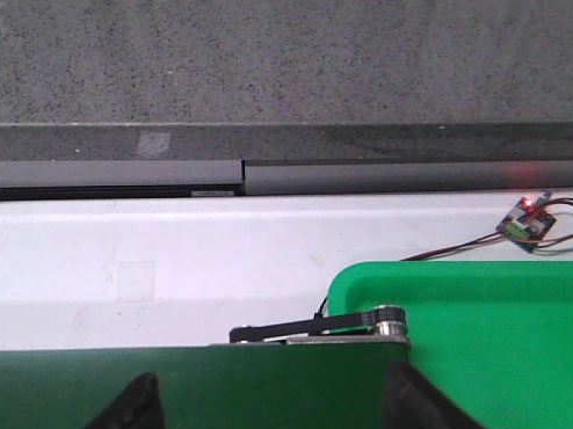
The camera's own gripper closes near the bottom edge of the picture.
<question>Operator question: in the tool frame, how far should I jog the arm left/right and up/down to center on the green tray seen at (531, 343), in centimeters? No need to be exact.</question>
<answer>right by 20 cm and down by 14 cm</answer>
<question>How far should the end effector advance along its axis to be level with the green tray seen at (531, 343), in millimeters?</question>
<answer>287 mm</answer>
